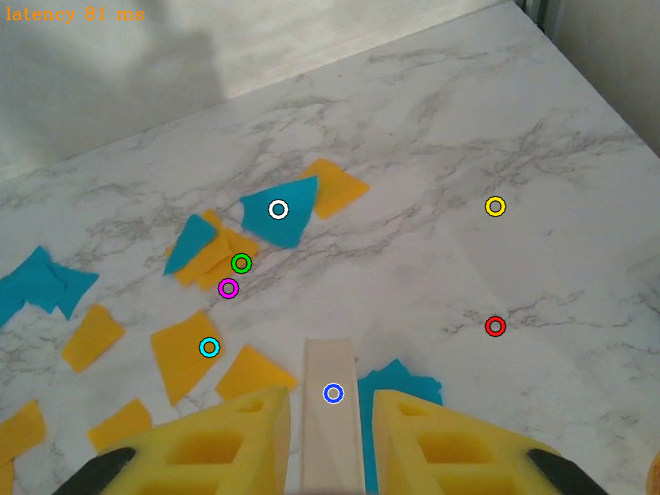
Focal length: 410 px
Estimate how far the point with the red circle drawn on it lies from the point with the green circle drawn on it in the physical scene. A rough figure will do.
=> Close to 21 centimeters.
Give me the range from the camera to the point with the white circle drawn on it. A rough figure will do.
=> Roughly 38 centimeters from the viewpoint.
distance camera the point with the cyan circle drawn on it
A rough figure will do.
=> I'd say 32 centimeters.
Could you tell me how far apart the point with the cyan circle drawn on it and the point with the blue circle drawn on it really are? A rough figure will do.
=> About 25 centimeters, straight-line.
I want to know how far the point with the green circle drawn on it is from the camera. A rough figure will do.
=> Depth: 35 centimeters.
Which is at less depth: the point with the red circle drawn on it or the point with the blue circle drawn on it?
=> The point with the blue circle drawn on it is the nearer one.
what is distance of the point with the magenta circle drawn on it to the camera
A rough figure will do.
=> About 35 centimeters from the camera.
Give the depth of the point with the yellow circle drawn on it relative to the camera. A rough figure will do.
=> 32 centimeters.
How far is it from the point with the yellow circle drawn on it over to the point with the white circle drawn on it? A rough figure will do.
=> Roughly 19 centimeters in a straight line.
